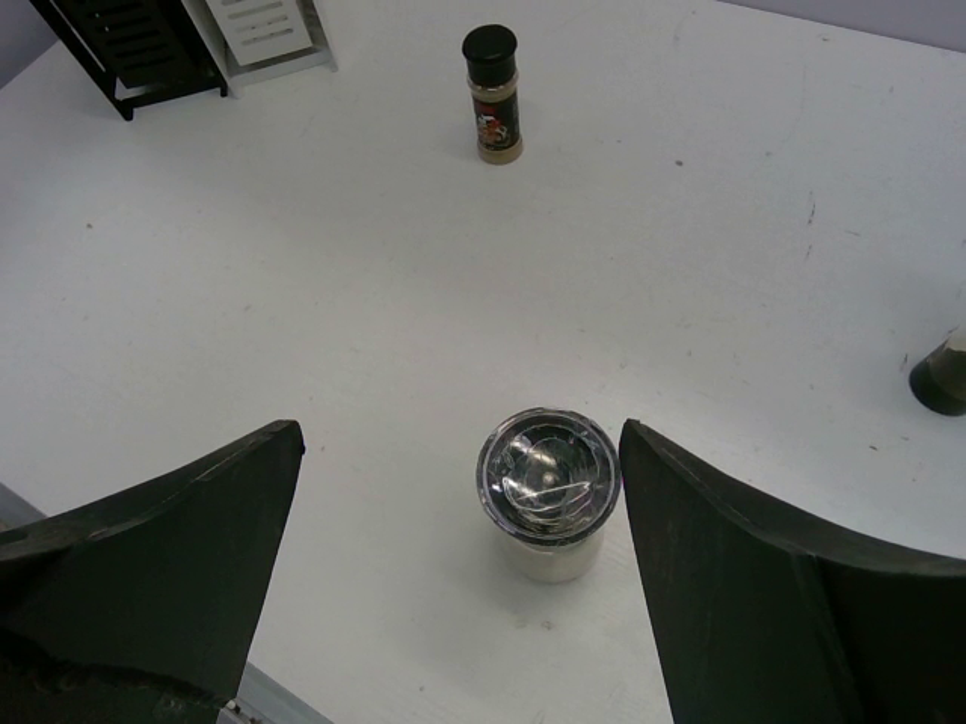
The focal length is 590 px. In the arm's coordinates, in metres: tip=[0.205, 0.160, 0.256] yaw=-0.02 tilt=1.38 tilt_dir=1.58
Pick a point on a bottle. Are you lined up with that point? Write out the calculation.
Bottle: pixel (488, 46)
Where the gripper would land if lowered straight down: (520, 584)
Offset right in the image ≈ -0.009 m
Offset up in the image ≈ 0.356 m
Image right, in the arm's axes = (cos(yaw), sin(yaw)) = (cos(-0.02), sin(-0.02)) = (1.000, -0.020)
Image up, in the arm's axes = (-sin(yaw), cos(yaw)) = (0.020, 1.000)
Move = offset right * image right + offset up * image up = -0.009 * (1.000, -0.020) + 0.356 * (0.020, 1.000) = (-0.002, 0.356) m
New position = tip + move = (0.205, 0.160) + (-0.002, 0.356) = (0.203, 0.516) m
Length of the move = sqrt((-0.002)^2 + 0.356^2) = 0.356 m
Lined up (within 0.02 m)? 0.356 >= 0.02, so no
